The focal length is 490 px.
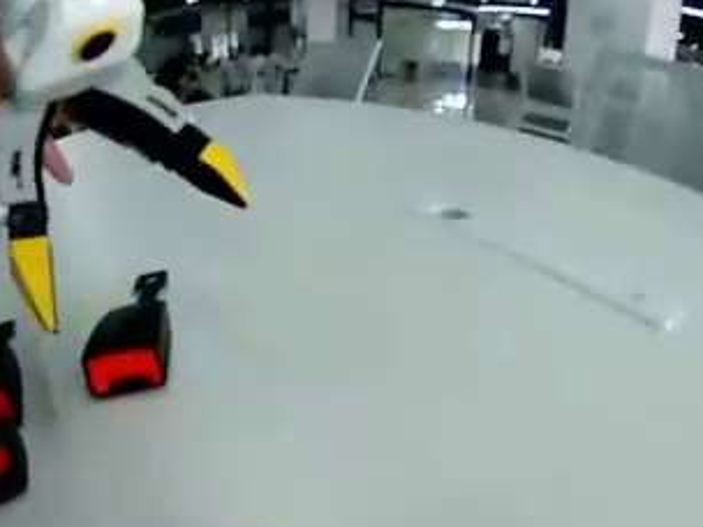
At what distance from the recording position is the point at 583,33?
429.4 centimetres

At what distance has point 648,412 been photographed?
0.235 m

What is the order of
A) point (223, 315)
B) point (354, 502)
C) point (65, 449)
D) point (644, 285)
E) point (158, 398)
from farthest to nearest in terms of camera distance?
point (644, 285)
point (223, 315)
point (158, 398)
point (65, 449)
point (354, 502)

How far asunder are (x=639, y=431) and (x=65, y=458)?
0.314m

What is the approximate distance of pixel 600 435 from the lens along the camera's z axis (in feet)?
0.727

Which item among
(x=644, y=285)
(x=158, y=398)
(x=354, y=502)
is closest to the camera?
(x=354, y=502)

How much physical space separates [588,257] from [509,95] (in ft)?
17.650

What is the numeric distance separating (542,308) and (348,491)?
0.214 metres

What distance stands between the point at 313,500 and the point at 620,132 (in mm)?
990

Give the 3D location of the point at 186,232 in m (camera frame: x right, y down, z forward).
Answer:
(-0.172, -0.038, 0.493)

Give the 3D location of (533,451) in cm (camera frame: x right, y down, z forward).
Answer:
(9.0, 9.0, 21.4)

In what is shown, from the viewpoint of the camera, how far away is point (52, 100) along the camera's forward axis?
0.218m

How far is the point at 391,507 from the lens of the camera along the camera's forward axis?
189mm

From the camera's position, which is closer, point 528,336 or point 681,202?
point 528,336

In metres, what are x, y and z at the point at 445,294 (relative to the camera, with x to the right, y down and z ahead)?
(0.069, 0.022, 0.356)

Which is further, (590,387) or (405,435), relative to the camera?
(590,387)

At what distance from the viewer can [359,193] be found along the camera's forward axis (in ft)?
1.938

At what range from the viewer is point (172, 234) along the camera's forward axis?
48.8 centimetres

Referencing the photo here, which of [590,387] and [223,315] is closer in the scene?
[590,387]

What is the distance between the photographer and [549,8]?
519.0 centimetres

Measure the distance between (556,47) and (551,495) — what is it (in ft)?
20.177

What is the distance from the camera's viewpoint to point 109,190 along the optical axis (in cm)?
69.3

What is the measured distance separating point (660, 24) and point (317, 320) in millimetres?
5232
